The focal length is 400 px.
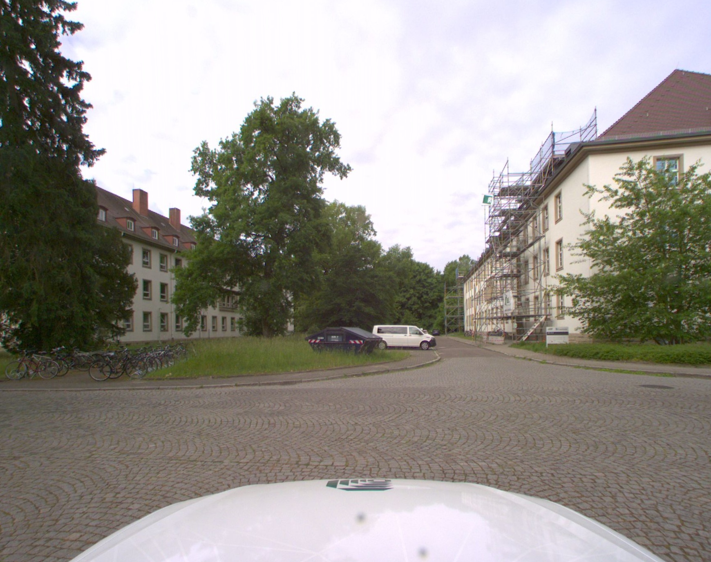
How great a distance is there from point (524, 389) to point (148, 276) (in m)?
44.7

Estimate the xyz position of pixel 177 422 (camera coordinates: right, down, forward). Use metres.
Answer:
(-3.04, 2.39, 6.50)

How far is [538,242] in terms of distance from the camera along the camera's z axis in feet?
114

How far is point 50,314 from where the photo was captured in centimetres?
1941

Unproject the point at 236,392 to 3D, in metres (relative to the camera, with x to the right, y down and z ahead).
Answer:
(-3.05, 2.83, 9.86)

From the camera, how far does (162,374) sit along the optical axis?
13848 millimetres

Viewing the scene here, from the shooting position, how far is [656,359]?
49.7 feet

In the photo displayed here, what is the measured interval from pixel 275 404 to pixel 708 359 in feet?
50.2

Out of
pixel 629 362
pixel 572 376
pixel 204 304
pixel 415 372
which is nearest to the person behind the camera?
pixel 572 376

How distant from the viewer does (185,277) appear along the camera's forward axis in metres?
34.6

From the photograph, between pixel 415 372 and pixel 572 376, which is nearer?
pixel 572 376

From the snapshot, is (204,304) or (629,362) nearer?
(629,362)

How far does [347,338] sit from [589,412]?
1280cm

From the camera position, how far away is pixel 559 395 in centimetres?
837

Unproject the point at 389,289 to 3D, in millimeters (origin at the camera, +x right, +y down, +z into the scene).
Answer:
(4928, 1465, 59401)

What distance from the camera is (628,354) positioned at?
1615cm

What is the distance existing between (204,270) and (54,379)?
20.4 m

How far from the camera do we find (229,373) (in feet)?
46.5

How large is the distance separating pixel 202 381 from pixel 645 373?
15.3 m

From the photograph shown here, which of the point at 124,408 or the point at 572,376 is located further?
the point at 572,376

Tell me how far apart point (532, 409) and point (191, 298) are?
36.3m

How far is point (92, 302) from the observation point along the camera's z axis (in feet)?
69.8

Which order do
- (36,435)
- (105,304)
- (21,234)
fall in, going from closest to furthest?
1. (36,435)
2. (21,234)
3. (105,304)
